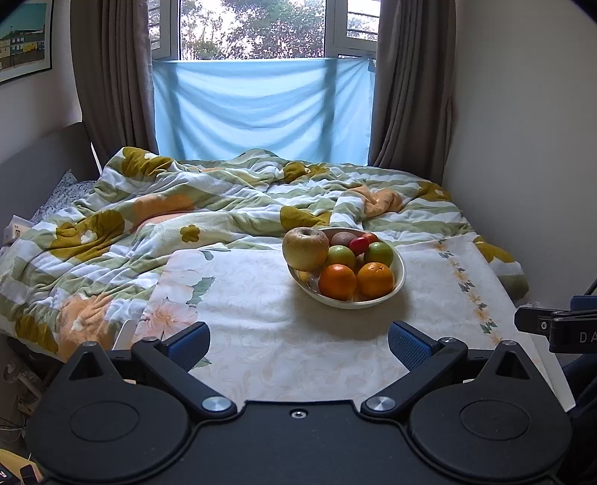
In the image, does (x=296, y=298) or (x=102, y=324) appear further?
(x=102, y=324)

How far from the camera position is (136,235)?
839 mm

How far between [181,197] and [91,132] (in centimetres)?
97.0

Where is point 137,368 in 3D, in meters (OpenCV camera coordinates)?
(-0.058, 0.039, 0.083)

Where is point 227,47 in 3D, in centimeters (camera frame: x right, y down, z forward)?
(-40.1, -119.2, 117.6)

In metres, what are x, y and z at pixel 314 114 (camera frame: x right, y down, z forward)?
(0.089, -0.838, 1.442)

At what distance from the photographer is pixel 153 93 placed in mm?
1153

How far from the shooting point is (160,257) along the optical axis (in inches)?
29.87

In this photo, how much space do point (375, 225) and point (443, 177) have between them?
2.565 feet

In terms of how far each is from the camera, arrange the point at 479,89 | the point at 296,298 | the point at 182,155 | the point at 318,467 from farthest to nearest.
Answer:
the point at 182,155
the point at 479,89
the point at 296,298
the point at 318,467

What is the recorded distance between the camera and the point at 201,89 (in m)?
1.298

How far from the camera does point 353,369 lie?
33.0cm

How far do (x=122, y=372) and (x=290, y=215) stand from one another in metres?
0.823

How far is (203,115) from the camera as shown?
139.5 cm

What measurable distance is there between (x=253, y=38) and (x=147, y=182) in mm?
998

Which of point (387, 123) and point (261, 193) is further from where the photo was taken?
point (387, 123)

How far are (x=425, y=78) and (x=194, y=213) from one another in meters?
1.327

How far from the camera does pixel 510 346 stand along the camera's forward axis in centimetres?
7.8

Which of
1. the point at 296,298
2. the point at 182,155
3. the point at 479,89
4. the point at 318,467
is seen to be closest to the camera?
the point at 318,467

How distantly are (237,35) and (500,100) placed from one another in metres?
1.367

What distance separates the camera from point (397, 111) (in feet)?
4.110

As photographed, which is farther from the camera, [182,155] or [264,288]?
[182,155]

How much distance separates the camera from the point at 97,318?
58.5cm
